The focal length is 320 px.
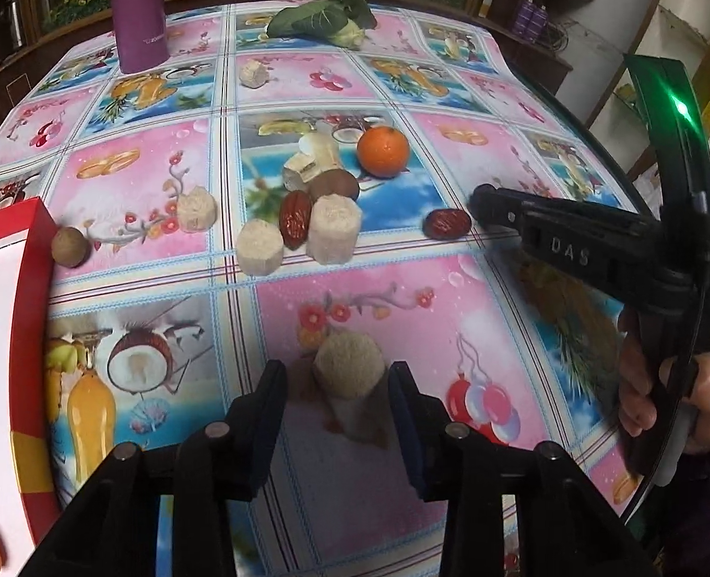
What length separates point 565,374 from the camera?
15.3cm

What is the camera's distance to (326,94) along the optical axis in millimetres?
244

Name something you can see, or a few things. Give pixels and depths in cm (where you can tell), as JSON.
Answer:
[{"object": "small brown nut", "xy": [71, 246], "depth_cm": 11.5}, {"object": "purple flask", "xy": [139, 1]}, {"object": "red-rimmed white tray", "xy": [31, 298]}, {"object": "pale beige chunk", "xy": [349, 369], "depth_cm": 11.8}]

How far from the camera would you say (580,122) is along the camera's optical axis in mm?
374

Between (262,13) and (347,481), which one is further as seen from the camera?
(262,13)

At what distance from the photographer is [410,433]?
0.085 meters

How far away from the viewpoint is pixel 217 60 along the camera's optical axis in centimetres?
26.2

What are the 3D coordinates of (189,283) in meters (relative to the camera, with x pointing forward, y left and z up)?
(0.138, 0.078, 0.002)

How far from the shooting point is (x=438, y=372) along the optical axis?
141 millimetres

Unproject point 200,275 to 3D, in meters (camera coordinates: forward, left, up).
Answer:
(0.141, 0.074, 0.006)

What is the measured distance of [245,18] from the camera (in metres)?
0.317

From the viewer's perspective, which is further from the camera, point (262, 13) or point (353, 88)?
point (262, 13)

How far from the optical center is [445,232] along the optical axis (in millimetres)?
176

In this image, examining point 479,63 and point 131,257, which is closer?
point 131,257

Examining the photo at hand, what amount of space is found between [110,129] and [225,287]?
0.195 meters

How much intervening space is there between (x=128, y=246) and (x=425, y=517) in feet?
0.634

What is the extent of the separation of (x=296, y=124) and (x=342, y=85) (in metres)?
0.089

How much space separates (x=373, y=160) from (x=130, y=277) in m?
0.150
